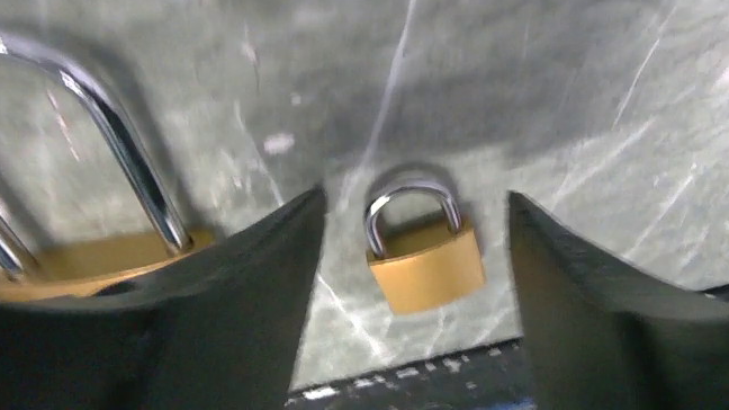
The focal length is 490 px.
Would it be false to say the small brass padlock located at (425, 264) is to the left of the large brass padlock located at (71, 269) from the camera's view? Answer: Yes.
With the camera turned upside down around its lens axis, which side of the large brass padlock located at (71, 269) would the small brass padlock located at (425, 264) be on, right or left? Answer: Left.
